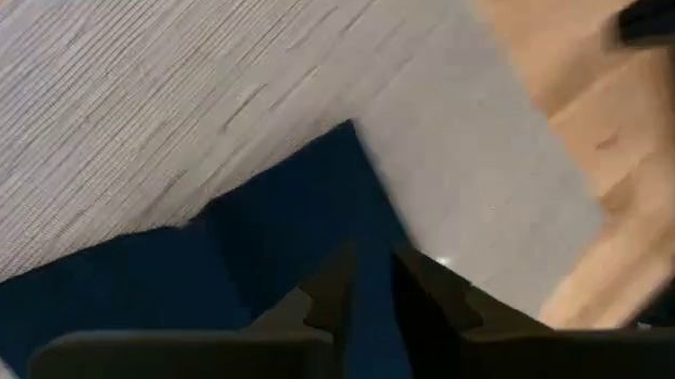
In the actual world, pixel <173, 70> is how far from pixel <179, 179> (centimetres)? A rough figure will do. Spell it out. Five centimetres
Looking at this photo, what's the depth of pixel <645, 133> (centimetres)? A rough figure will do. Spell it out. Thirty-two centimetres
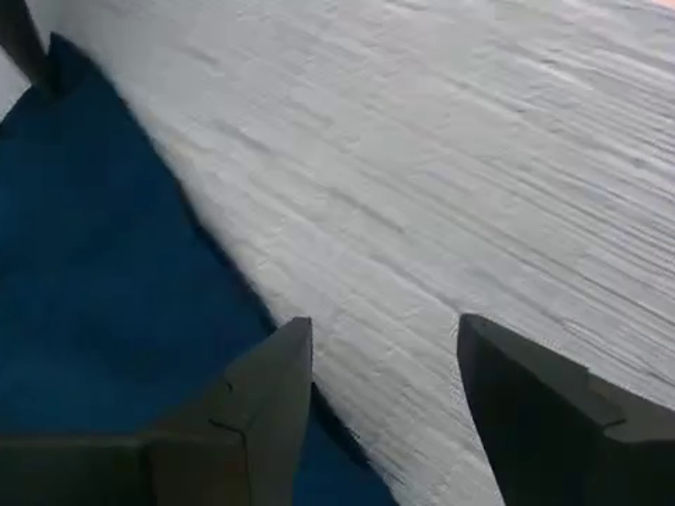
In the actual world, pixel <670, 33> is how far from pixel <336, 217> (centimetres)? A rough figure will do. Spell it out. Eleven centimetres
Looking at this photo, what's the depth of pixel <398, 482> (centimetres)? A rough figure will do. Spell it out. Fifteen centimetres
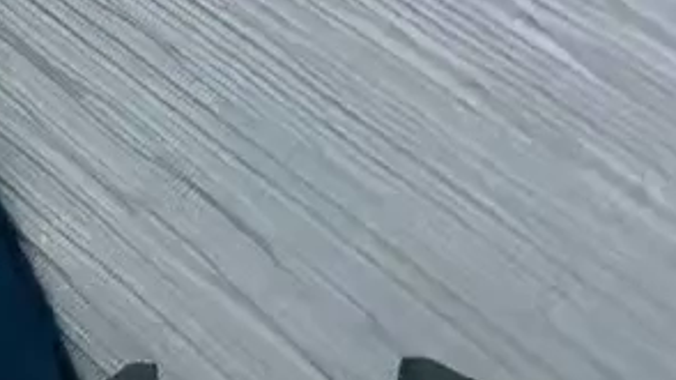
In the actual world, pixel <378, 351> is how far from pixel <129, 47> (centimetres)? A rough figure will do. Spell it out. Eight centimetres
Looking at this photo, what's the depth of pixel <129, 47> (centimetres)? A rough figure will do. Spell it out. Sixteen centimetres
